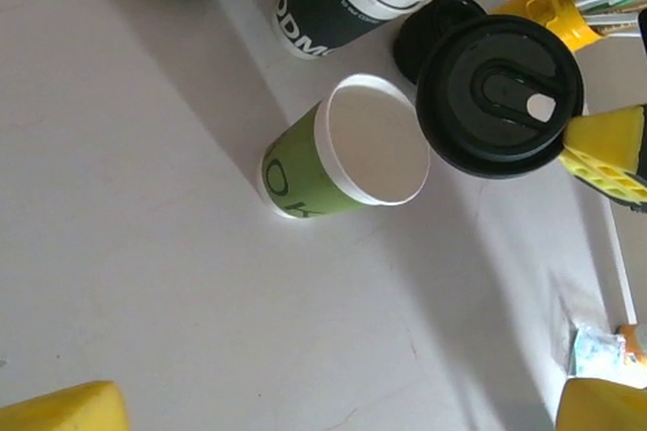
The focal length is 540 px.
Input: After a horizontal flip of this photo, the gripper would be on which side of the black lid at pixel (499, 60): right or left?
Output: Right.
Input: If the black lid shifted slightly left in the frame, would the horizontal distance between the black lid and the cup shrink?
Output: Yes.
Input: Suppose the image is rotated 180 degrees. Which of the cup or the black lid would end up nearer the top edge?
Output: The cup.
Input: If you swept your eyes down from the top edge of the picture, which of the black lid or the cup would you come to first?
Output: The black lid.
